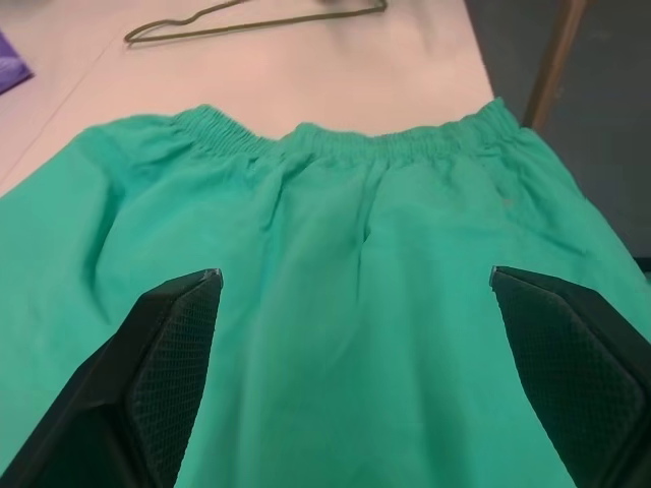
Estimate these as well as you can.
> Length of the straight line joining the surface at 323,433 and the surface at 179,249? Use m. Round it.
Around 0.12 m, point to point.
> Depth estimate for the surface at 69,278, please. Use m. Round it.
It's about 0.21 m away.
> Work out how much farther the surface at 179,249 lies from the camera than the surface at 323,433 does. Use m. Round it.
Roughly 0.06 m.
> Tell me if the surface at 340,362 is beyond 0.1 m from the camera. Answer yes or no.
Yes.
